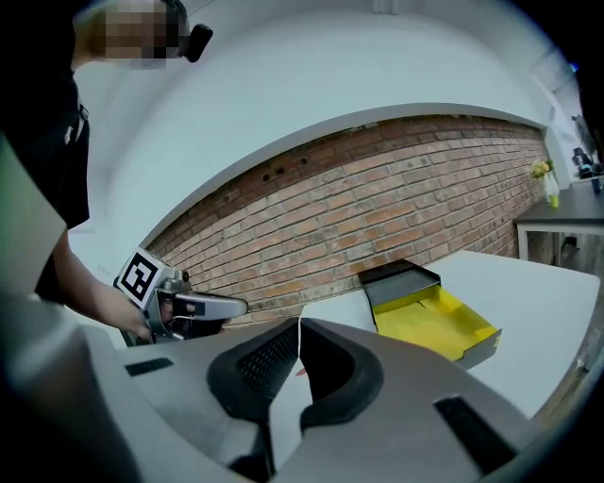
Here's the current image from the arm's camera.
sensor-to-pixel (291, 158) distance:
595 mm.
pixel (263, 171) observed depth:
624 mm.
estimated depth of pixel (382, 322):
317 mm.
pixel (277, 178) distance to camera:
614 mm.
